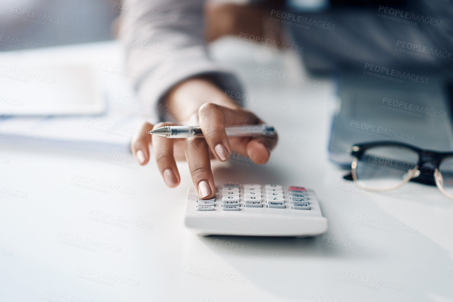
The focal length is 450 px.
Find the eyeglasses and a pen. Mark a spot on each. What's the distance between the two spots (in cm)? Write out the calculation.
Eyeglasses: pixel (430, 171), depth: about 39.1 cm
Pen: pixel (199, 133), depth: about 37.1 cm
Gap in the image plane: about 20.2 cm
Depth gap = 39.1 - 37.1 = 2.0 cm
Distance = sqrt(gap in the image plane^2 + depth gap^2) = sqrt(20.2^2 + 2.0^2) = 20.3 cm
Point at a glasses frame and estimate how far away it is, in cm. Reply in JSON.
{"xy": [434, 162], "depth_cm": 38.4}
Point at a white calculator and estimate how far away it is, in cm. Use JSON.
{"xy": [256, 211], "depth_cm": 31.8}
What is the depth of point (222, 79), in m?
0.493
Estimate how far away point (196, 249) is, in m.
0.311
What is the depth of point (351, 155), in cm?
40.5
